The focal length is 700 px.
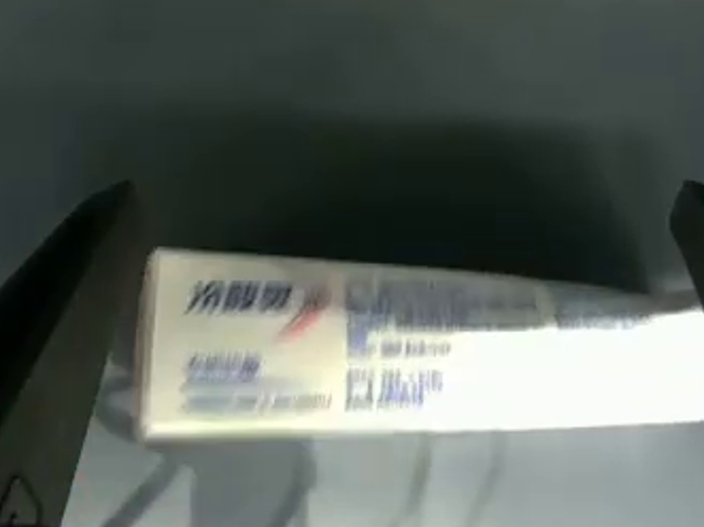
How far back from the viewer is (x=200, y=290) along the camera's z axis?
0.545 ft

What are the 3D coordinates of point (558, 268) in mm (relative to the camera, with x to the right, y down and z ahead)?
(76, 2, 258)

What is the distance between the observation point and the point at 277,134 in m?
0.249

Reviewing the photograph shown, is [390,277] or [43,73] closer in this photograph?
[390,277]

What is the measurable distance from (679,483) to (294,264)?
0.514 ft

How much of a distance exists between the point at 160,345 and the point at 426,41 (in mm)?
175

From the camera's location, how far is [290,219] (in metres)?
0.240

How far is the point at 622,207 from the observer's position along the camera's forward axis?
27.2cm

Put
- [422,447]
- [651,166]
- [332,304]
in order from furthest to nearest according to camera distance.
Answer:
1. [651,166]
2. [422,447]
3. [332,304]

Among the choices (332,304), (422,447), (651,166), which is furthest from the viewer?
(651,166)

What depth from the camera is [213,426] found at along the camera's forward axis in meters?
0.163

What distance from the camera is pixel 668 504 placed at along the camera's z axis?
233mm

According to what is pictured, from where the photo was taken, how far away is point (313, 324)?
0.558 ft

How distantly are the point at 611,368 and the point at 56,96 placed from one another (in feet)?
0.638

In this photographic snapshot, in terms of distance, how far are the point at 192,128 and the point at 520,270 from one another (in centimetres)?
12.7

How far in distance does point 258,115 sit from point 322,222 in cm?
4.6

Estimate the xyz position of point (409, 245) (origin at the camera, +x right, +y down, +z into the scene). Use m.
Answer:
(0.020, -0.007, 0.248)

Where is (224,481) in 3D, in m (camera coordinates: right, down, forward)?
(-0.037, 0.063, 0.208)

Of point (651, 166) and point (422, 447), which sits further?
point (651, 166)

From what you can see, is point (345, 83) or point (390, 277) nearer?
point (390, 277)

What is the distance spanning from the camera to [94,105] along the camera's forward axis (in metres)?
0.236

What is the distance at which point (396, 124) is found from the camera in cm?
26.2

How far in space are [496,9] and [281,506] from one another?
0.214 meters
